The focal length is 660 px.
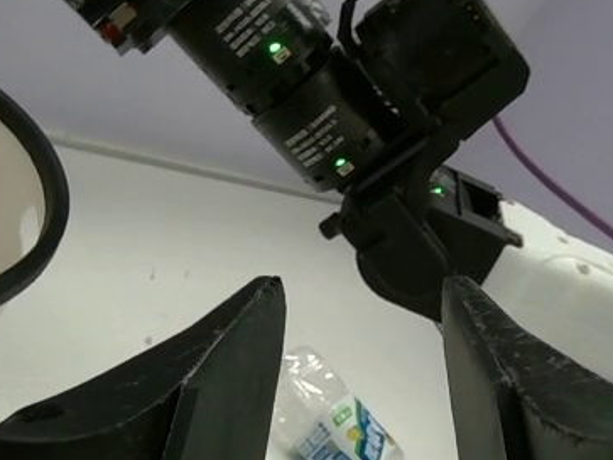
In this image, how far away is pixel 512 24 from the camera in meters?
0.970

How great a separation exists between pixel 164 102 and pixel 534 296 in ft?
2.048

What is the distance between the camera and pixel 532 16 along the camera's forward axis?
976 mm

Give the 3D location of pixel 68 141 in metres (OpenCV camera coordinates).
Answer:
(-0.271, -0.102, 0.793)

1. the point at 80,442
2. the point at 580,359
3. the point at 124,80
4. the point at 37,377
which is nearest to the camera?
the point at 80,442

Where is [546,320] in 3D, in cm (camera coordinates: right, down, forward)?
(12.0, 4.5, 32.0)

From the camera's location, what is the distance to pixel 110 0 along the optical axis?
258 mm

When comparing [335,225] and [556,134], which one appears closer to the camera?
[335,225]

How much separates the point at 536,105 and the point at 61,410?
3.197 feet

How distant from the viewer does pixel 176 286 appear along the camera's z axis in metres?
0.715

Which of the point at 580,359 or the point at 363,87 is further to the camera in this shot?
the point at 580,359

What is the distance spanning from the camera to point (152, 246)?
74.0 centimetres

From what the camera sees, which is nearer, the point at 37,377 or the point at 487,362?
the point at 487,362

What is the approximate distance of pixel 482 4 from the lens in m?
0.260

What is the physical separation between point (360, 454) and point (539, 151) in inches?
21.92

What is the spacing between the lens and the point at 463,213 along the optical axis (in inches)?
12.14

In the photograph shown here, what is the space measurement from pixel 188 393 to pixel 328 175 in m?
0.224

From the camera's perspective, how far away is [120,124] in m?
0.835

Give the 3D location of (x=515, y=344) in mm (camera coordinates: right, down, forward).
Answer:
(32, 17, 97)

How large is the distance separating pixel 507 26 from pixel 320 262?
0.457 meters

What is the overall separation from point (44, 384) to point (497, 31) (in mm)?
445

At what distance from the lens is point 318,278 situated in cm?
88.0

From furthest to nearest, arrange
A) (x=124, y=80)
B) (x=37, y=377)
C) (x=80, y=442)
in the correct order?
(x=124, y=80) → (x=37, y=377) → (x=80, y=442)
